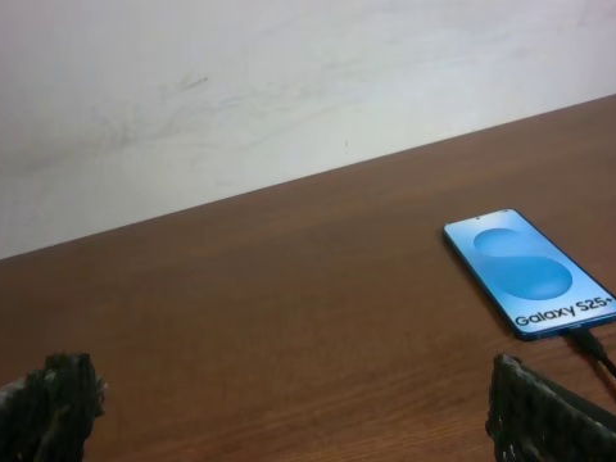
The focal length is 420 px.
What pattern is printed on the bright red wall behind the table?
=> The wall isn't red; it is a plain whitish wall with some marks on it.
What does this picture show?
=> A phone with a blue screen reading "Galaxy S25+" lies on a brown wooden surface with a black cable at its end, in front of a whitish wall, with dark gripper tips at the lower edges.
I'd like the distance from the camera to the pale wall at (211, 89).
=> Approximately 558 mm
Could you work out the distance between pixel (289, 223) and the pale wall at (211, 89)?
=> Approximately 215 mm
Which is nearer in depth, pixel (9, 141) or pixel (177, 342)?
=> Pixel (177, 342)
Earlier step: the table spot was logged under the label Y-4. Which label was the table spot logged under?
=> Y-4
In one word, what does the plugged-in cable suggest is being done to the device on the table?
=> Charging
